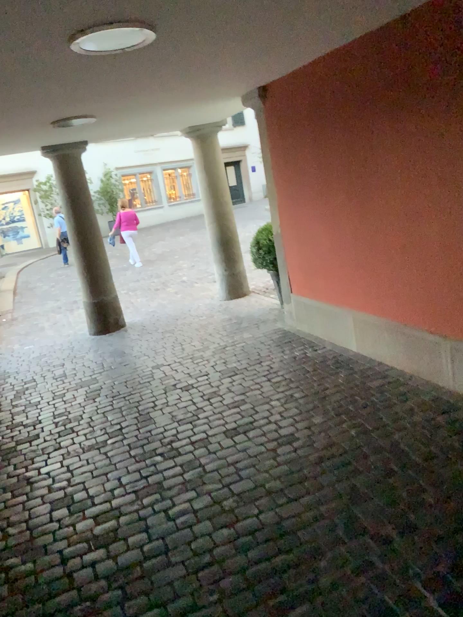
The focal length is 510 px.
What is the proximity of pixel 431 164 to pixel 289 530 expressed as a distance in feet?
6.63

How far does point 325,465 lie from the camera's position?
2.50 metres

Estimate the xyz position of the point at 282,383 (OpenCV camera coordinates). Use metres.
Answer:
(0.37, 0.58, 3.62)

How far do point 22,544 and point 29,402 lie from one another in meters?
1.95

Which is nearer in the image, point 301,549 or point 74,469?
point 301,549

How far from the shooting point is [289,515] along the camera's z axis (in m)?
2.17

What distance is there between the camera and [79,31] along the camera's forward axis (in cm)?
203

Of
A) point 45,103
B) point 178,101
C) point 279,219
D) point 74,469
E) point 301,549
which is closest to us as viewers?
point 301,549

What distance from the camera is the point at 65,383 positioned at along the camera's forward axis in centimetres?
444

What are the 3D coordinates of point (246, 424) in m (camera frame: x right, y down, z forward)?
(0.09, 0.74, 3.08)

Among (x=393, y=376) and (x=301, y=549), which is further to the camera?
(x=393, y=376)

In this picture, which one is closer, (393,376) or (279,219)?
(393,376)

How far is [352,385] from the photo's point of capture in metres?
3.37

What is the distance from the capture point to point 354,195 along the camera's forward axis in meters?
3.52

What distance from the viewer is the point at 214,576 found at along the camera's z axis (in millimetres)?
1899

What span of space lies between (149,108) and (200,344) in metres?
2.15

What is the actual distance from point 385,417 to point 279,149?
97.5 inches

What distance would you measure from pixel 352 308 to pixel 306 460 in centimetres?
163

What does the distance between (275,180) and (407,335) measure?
76.6 inches

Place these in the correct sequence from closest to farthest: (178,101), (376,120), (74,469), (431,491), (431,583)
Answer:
(431,583)
(431,491)
(74,469)
(376,120)
(178,101)

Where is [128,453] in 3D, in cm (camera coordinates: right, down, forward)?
(-60, 88, 298)

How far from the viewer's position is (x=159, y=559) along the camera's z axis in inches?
80.7

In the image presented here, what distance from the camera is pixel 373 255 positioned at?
349 cm
